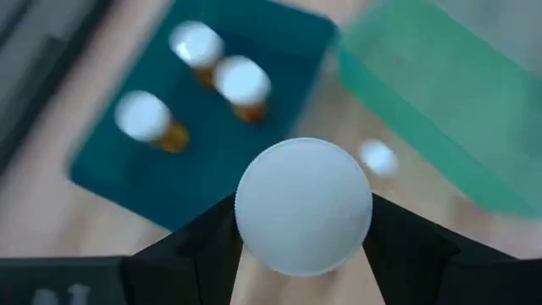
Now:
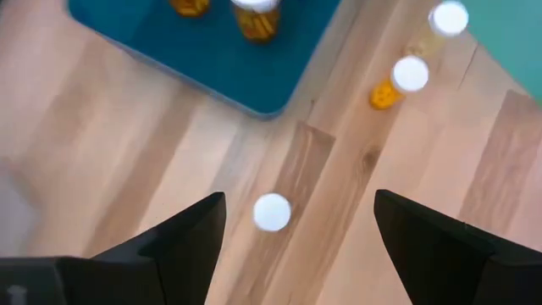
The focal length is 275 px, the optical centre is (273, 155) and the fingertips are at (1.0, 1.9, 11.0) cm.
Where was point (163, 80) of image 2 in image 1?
[139, 226]
